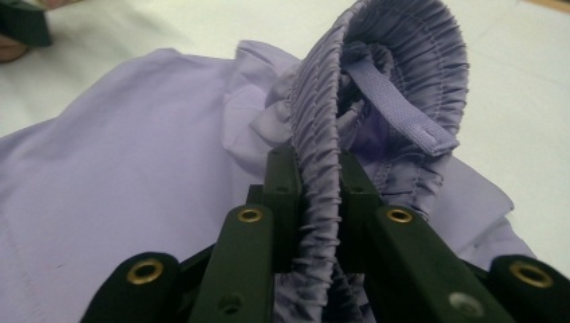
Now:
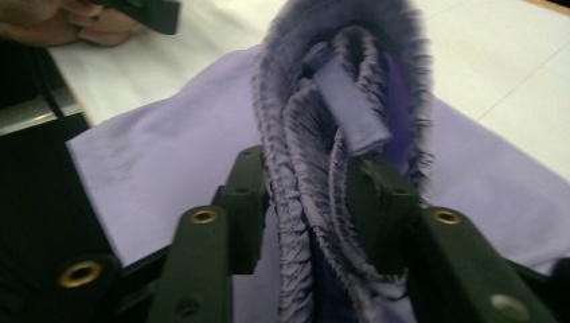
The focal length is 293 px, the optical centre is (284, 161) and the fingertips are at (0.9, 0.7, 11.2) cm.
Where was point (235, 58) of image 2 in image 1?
[131, 66]
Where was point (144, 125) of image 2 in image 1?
[24, 151]
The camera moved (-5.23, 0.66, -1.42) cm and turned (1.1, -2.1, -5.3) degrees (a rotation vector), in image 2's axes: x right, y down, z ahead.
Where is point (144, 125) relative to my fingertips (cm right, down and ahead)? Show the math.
In image 1: (24, 151)
Lens distortion: small
Corrected for the turn = (24, 151) rotated by (-1.1, 2.1, 5.3) degrees = (45, 134)
Shift in x = 45 − 144 = -99 px
Pixels from centre = 45 − 284 = -239 px
Depth = (focal length × move right − pixels from centre × move ahead) ÷ shift = (293 × (-5.23) − (-239) × (-1.42)) ÷ (-99) = (-1532.39 − 339.38) ÷ (-99) = -1871.77 ÷ (-99) = 18.9 cm
Right of the camera = (x − centre x) × depth ÷ focal length = (144 − 284) × 18.9 ÷ 293 = -9.0 cm
Down from the camera = (y − centre y) × depth ÷ focal length = (125 − 161) × 18.9 ÷ 293 = -2.3 cm
From the fingertips = (right, down, depth) − fingertips = (-9.0, -2.3, 18.9) − (0.9, 0.7, 11.2) = (-9.9, -3.0, 7.7) cm
Between the fingers? no
